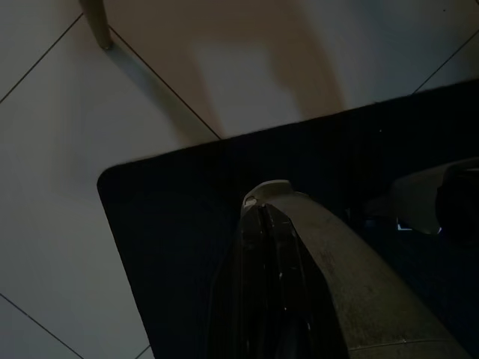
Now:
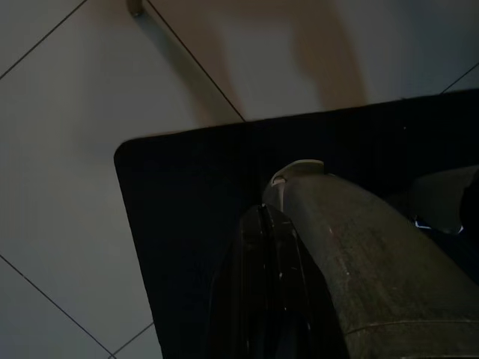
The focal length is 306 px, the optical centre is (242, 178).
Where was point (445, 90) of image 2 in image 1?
[418, 90]
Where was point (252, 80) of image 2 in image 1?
[225, 99]
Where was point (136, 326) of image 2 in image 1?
[133, 351]
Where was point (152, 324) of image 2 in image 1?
[148, 347]
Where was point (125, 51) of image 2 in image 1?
[100, 83]
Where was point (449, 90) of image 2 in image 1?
[422, 90]
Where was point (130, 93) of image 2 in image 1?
[108, 123]
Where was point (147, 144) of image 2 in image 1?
[128, 170]
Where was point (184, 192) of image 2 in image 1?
[168, 213]
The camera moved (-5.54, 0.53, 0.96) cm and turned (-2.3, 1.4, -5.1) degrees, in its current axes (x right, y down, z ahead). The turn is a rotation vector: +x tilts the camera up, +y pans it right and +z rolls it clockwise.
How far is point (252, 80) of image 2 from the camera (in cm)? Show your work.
In image 1: (225, 99)
Lens distortion: small
Corrected for the turn = (225, 99) rotated by (2.3, -1.4, 5.1) degrees = (225, 84)
Parallax in x = 225 - 252 = -27 px
Pixels from centre = 225 - 242 = -17 px
Depth = (focal length * move right - pixels from centre * move ahead) / parallax = (306 * (-5.54) - (-17) * 0.96) / (-27) = (-1695.24 - (-16.32)) / (-27) = -1678.92 / (-27) = 62.2 cm
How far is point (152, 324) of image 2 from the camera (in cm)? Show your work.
In image 1: (148, 347)
Lens distortion: small
Corrected for the turn = (148, 347) rotated by (2.3, -1.4, 5.1) degrees = (128, 323)
Parallax in x = 128 - 152 = -24 px
Pixels from centre = 128 - 242 = -114 px
Depth = (focal length * move right - pixels from centre * move ahead) / parallax = (306 * (-5.54) - (-114) * 0.96) / (-24) = (-1695.24 - (-109.44)) / (-24) = -1585.8 / (-24) = 66.1 cm
